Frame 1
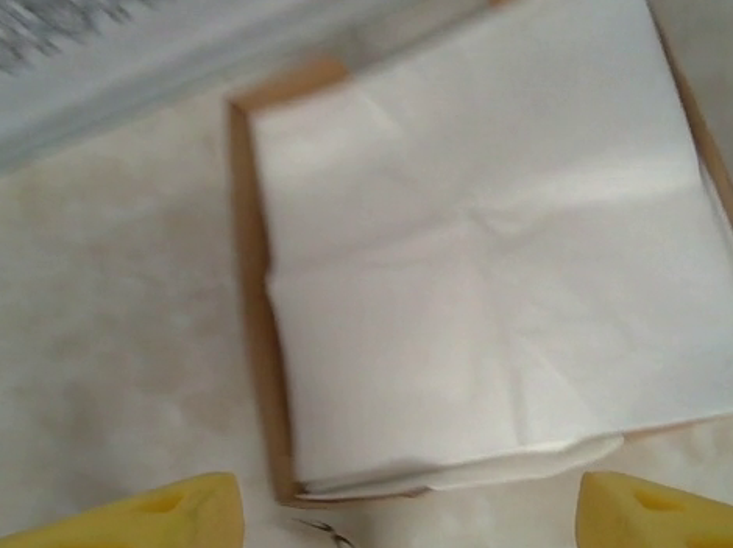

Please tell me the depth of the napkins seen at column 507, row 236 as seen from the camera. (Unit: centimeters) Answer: about 27 centimetres
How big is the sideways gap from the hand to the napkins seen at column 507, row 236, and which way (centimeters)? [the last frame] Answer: 4 centimetres right
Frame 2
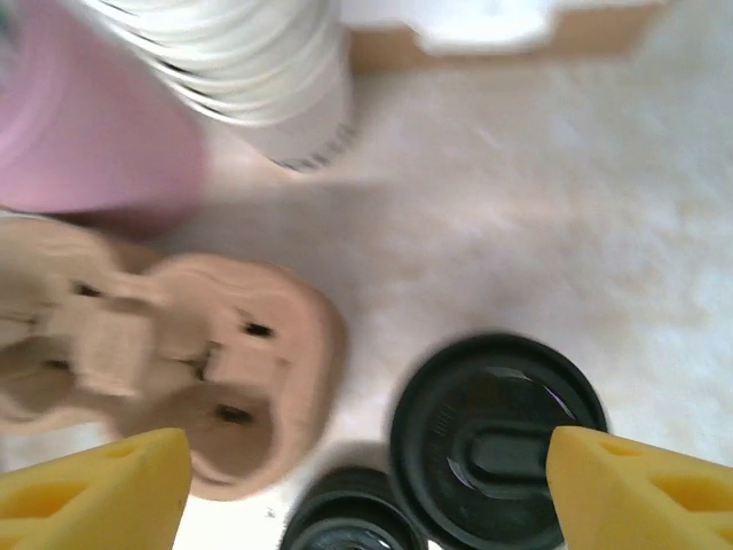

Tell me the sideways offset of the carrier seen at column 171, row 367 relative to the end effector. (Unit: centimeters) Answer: 11 centimetres left
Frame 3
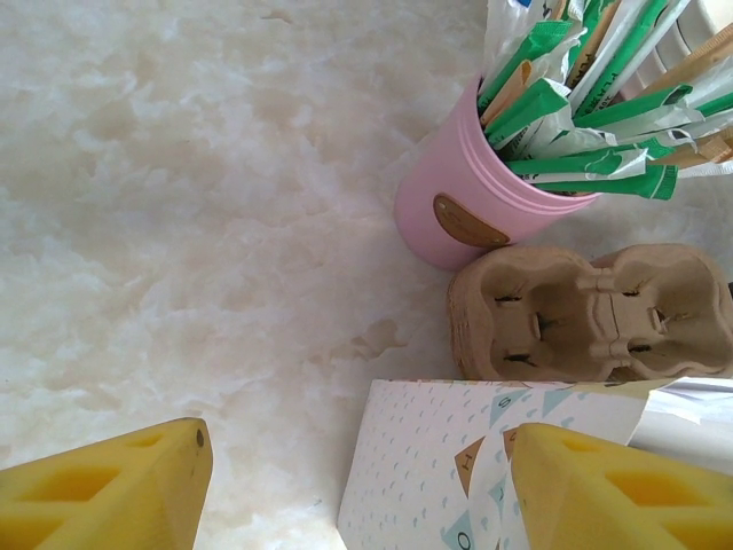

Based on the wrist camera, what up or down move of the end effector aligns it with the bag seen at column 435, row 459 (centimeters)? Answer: 8 centimetres down
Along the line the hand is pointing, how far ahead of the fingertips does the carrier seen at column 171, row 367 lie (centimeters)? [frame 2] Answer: about 13 centimetres
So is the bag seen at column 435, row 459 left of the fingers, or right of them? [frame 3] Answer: right
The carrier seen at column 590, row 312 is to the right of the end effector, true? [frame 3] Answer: yes
